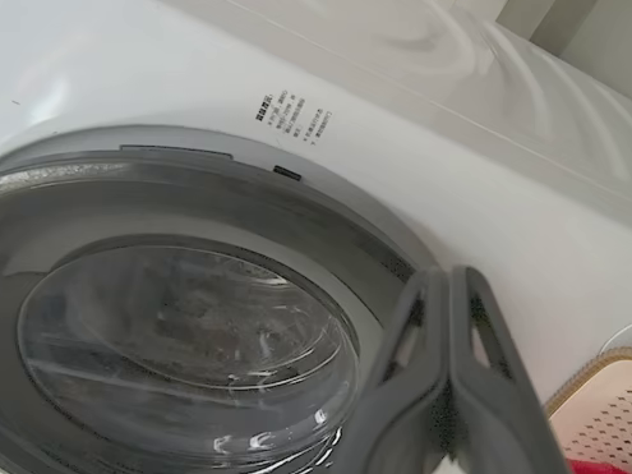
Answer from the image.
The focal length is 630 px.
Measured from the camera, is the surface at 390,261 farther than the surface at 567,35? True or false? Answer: false
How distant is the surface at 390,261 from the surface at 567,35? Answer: 969 mm
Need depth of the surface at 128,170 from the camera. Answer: 438 mm
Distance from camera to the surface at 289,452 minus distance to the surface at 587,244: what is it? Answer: 167 mm
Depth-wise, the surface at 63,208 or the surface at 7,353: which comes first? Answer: the surface at 63,208
